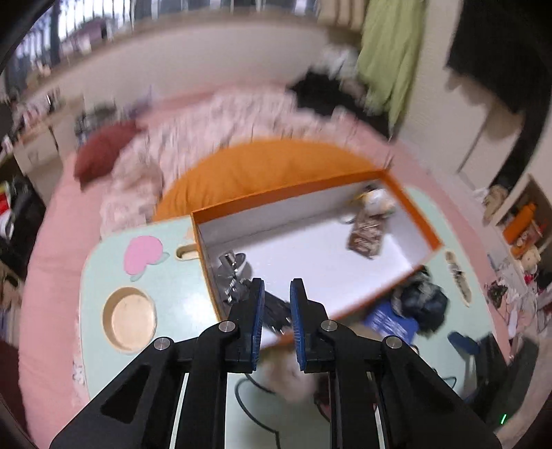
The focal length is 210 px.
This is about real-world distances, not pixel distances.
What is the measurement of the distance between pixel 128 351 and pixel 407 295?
0.297 m

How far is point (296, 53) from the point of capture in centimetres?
99.6

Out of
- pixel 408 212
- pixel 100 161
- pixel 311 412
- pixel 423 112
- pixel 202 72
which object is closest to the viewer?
pixel 311 412

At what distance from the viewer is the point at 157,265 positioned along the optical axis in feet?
0.698

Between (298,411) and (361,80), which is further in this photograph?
(361,80)

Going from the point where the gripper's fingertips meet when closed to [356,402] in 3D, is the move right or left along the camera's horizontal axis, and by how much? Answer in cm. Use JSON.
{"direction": "right", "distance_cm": 2.1}

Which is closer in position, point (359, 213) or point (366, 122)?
point (359, 213)

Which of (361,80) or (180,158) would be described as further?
(361,80)

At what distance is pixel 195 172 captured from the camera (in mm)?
290

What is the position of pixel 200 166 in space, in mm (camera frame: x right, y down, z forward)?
(-112, -99, 296)

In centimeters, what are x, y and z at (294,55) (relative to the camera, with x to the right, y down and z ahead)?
(12.2, -111.6, 100.4)

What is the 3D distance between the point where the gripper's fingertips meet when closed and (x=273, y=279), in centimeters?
8.7

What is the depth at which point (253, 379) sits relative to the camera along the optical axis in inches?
6.32

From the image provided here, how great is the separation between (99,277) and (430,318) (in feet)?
1.291

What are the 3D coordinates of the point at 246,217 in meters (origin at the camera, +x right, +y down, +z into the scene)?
(-0.029, -0.014, 0.214)

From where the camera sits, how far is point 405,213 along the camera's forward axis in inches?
9.41

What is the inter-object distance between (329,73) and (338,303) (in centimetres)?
136.9

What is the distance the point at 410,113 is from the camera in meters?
0.867

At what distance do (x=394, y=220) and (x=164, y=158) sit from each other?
0.690 metres

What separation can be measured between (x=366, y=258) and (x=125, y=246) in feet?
0.996

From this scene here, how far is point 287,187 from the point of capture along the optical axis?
0.658ft

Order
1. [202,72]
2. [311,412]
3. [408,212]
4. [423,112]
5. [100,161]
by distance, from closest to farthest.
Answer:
1. [311,412]
2. [408,212]
3. [100,161]
4. [423,112]
5. [202,72]

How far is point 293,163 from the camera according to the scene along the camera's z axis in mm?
301

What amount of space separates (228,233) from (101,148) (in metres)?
0.789

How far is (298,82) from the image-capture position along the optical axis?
1.002 metres

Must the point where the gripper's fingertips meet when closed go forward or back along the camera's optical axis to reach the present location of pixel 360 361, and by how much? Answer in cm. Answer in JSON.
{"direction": "back", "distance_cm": 7.6}

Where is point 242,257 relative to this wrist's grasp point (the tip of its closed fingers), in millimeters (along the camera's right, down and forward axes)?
(-34, -8, 90)
